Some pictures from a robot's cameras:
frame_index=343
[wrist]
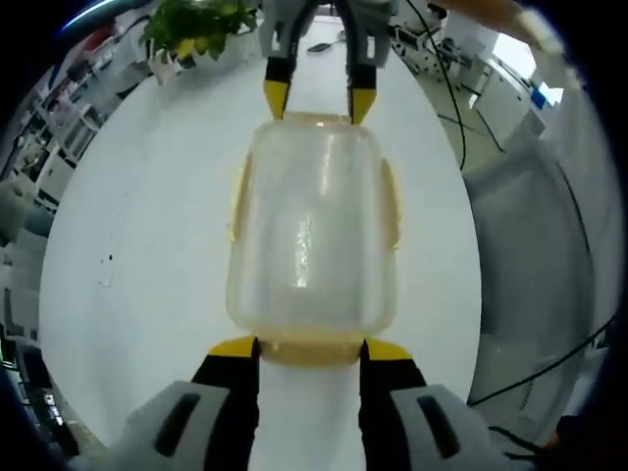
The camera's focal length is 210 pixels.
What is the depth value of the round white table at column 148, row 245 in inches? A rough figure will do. 9 inches.
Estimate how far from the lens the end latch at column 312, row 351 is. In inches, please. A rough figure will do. 4 inches.
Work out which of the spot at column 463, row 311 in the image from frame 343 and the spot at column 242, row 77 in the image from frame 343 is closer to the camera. The spot at column 463, row 311 in the image from frame 343.
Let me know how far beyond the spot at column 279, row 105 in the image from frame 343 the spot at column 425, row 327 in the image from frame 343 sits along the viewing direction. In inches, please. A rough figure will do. 2 inches.
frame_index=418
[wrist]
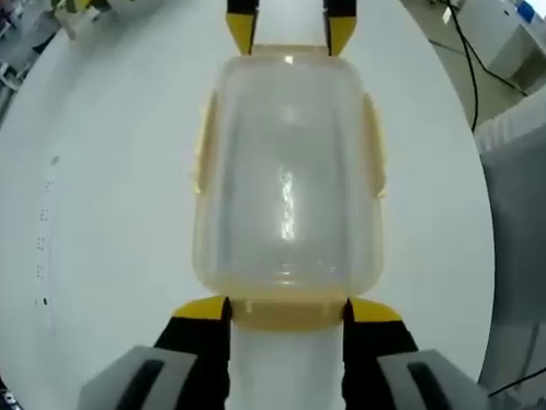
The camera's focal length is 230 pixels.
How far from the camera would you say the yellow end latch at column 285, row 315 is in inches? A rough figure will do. 4 inches.
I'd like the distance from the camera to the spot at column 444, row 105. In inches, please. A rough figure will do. 9 inches.
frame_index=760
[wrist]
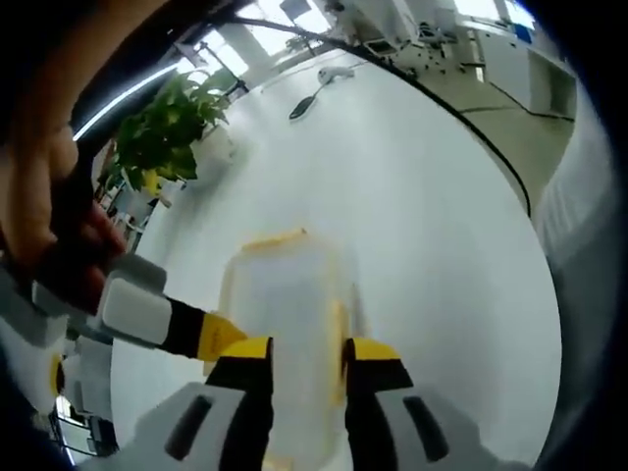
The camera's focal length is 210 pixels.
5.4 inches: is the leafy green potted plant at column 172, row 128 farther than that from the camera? Yes.
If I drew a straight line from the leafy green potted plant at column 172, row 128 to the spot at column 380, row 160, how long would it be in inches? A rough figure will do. 17 inches.
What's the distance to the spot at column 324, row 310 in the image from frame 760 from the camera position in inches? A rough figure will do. 8 inches.
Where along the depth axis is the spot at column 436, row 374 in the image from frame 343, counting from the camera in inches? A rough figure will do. 7 inches.
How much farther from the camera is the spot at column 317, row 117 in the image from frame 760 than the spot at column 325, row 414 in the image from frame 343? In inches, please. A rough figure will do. 9 inches.
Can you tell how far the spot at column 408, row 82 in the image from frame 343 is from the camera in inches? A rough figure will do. 15 inches.
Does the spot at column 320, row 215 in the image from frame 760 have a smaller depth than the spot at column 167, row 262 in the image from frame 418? No.
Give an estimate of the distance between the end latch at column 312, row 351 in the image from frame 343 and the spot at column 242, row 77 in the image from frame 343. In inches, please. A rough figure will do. 23 inches.
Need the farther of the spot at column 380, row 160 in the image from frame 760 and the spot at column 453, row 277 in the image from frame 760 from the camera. The spot at column 380, row 160 in the image from frame 760.
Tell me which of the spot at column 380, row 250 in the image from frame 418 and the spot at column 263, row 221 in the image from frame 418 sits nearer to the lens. The spot at column 263, row 221 in the image from frame 418.
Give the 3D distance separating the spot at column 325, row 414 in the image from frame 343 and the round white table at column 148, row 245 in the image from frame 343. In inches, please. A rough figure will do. 13 inches.
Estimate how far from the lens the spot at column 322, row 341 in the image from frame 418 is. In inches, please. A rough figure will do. 7 inches.
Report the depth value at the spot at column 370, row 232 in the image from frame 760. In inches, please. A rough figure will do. 8 inches.
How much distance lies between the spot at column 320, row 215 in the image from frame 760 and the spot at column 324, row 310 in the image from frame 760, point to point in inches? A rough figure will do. 5 inches.
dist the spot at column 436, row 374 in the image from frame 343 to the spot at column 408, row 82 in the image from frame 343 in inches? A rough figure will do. 25 inches.
